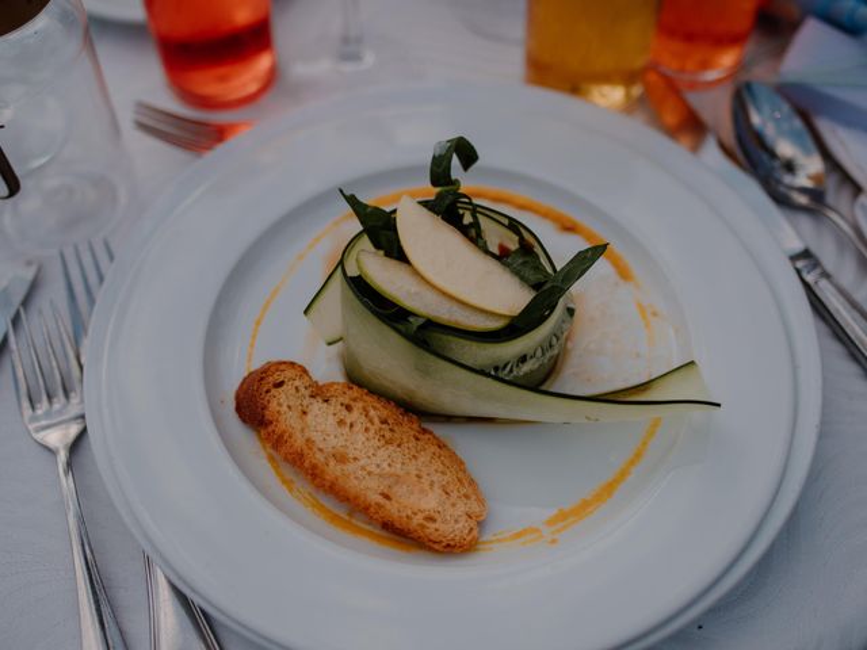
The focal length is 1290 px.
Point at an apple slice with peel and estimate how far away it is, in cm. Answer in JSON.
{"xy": [423, 294], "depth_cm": 49.8}
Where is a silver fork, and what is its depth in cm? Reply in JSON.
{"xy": [184, 127], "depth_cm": 62.6}
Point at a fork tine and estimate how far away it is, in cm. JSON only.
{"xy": [18, 371], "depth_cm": 52.8}
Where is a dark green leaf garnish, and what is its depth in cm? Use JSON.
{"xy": [557, 287], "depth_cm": 48.5}
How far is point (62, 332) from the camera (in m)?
0.54
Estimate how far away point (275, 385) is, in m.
0.51
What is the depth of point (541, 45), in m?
0.63
